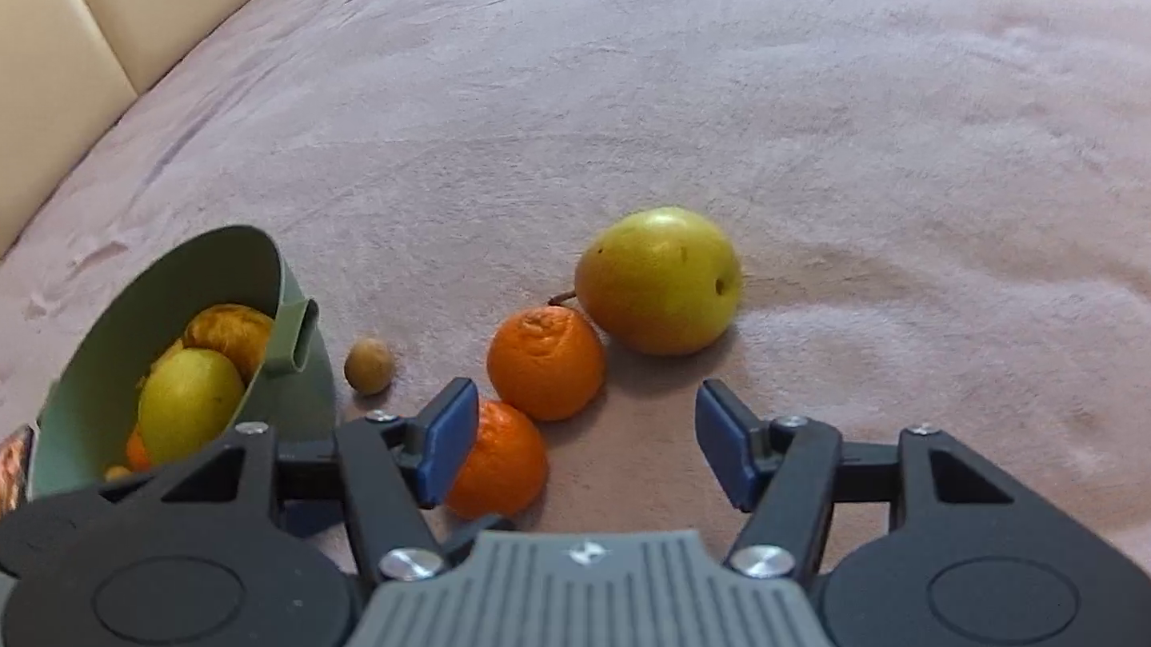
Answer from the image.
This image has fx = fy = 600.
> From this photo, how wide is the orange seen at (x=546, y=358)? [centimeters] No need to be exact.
5 centimeters
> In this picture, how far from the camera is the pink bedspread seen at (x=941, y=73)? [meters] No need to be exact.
0.33 meters
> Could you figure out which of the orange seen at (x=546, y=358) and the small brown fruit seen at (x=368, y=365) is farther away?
the small brown fruit
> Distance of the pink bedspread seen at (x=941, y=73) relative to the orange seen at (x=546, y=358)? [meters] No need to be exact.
0.31 meters
